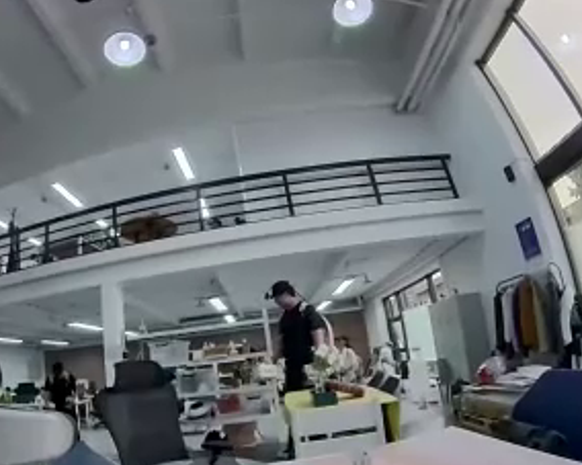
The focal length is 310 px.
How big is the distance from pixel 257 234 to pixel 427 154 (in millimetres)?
3161

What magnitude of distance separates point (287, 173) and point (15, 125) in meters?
5.06

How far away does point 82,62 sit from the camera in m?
4.16

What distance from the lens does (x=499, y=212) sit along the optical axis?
403.5 cm

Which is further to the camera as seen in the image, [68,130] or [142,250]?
[68,130]

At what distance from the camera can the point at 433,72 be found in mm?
4557

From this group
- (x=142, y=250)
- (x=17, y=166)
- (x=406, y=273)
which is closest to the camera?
(x=142, y=250)

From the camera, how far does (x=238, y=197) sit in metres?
4.73

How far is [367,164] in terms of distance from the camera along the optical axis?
480.7cm

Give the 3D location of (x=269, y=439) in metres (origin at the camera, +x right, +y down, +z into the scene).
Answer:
(-0.187, 2.747, 3.535)

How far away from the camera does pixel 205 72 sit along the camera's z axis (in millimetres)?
5050

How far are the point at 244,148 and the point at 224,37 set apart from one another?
1.85m

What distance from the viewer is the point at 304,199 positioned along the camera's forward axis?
4643mm

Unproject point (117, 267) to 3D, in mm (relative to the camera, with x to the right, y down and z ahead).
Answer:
(-2311, 395, 3712)

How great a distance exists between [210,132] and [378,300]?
5.04 meters

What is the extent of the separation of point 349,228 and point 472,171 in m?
2.11

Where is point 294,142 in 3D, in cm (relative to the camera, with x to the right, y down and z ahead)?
(7.2, -147.3, 518.7)

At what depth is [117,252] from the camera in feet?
12.12

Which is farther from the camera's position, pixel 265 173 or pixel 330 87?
pixel 330 87

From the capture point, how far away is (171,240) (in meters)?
3.81

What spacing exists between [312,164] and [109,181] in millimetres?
4307

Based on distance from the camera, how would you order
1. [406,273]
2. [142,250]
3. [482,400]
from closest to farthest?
1. [482,400]
2. [142,250]
3. [406,273]

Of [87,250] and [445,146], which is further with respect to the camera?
[445,146]
